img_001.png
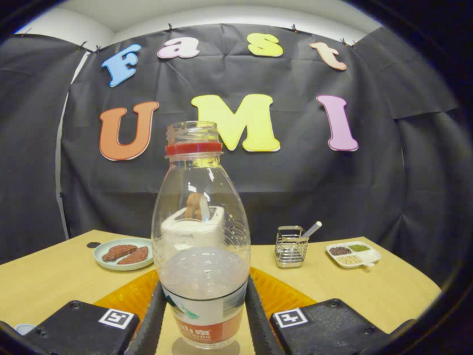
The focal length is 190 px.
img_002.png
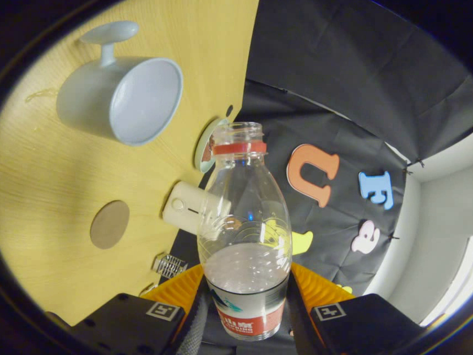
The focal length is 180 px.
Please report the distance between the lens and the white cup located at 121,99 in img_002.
8.2 centimeters
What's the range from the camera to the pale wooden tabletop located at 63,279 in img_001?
23.7 centimeters
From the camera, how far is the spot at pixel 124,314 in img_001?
5.2 centimeters
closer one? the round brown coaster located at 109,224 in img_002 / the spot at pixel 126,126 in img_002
the spot at pixel 126,126 in img_002
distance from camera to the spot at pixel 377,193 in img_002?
96.1 centimeters
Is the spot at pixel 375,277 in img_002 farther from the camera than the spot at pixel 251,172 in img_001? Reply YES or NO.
YES
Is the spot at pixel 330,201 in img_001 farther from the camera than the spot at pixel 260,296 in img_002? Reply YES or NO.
YES
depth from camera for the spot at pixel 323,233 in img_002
85.8 centimeters
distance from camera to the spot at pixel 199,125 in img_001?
9.7 centimeters
